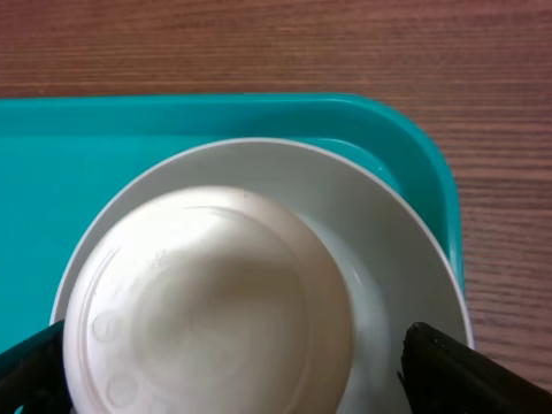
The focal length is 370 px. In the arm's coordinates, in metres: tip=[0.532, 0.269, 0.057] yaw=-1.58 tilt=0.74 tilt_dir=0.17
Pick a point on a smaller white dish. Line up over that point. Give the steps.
Smaller white dish: at (209, 323)
Spot straight below the gripper: (239, 342)
Error right in the image ≈ -0.002 m
Error up in the image ≈ 0.005 m
Image right, in the arm's axes = (cos(yaw), sin(yaw)) = (cos(-1.58), sin(-1.58)) = (-0.009, -1.000)
Image up, in the arm's axes = (-sin(yaw), cos(yaw)) = (1.000, -0.009)
Move = error right × image right + error up × image up = -0.002 × (-0.009, -1.000) + 0.005 × (1.000, -0.009) = (0.005, 0.002) m
New position = tip + move = (0.532, 0.269) + (0.005, 0.002) = (0.537, 0.271) m
Length of the move = √(0.005² + 0.002²) = 0.005 m
Already lined up (within 0.02 m)? 0.005 < 0.02, so yes
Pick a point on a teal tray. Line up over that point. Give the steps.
Teal tray: at (2, 171)
Spot straight below the gripper: (239, 342)
Error right in the image ≈ -0.137 m
Error up in the image ≈ 0.080 m
Image right, in the arm's axes = (cos(yaw), sin(yaw)) = (cos(-1.58), sin(-1.58)) = (-0.009, -1.000)
Image up, in the arm's axes = (-sin(yaw), cos(yaw)) = (1.000, -0.009)
Move = error right × image right + error up × image up = -0.137 × (-0.009, -1.000) + 0.080 × (1.000, -0.009) = (0.081, 0.136) m
New position = tip + move = (0.532, 0.269) + (0.081, 0.136) = (0.613, 0.405) m
Length of the move = √(0.081² + 0.136²) = 0.158 m
Already lined up (within 0.02 m)? 0.158 ≥ 0.02, so no
